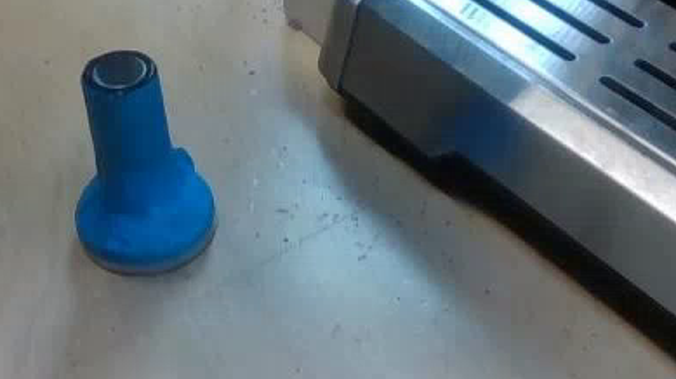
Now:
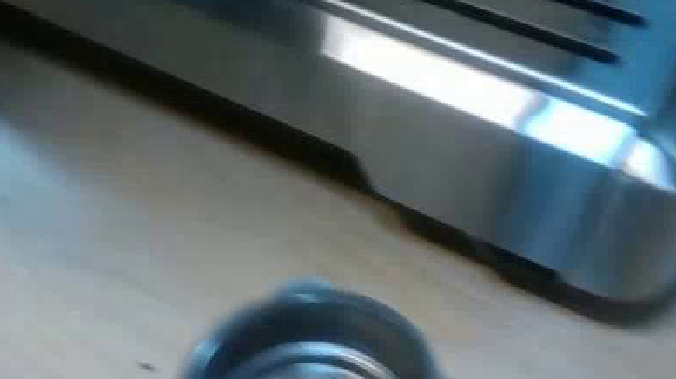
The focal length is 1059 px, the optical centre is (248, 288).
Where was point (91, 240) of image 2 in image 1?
out of view
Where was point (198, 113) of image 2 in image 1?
[653, 330]
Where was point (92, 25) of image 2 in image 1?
[578, 224]
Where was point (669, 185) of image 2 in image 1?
out of view
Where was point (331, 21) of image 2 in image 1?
out of view
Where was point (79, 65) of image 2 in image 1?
[541, 249]
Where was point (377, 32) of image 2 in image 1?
out of view
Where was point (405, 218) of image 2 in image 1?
out of view
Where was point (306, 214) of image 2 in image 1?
out of view
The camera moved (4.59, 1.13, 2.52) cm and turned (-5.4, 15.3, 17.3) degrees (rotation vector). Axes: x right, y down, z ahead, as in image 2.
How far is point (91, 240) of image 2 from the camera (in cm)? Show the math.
Match in image 1: out of view, so can't triangulate
Depth by eye: about 31.2 cm
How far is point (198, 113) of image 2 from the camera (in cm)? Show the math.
Match in image 1: (653, 330)
Lens distortion: small
With the camera's turn undone = (653, 330) rotated by (5.4, -15.3, -17.3) degrees = (337, 157)
Shift in x = 337 - 198 = 139 px
Pixels from centre = 337 - 248 = 89 px
Depth = (focal length * move right - pixels from centre * move ahead) / shift = (1059 * 4.59 - 89 * 2.52) / 139 = (4860.81 - 224.28) / 139 = 4636.53 / 139 = 33.4 cm
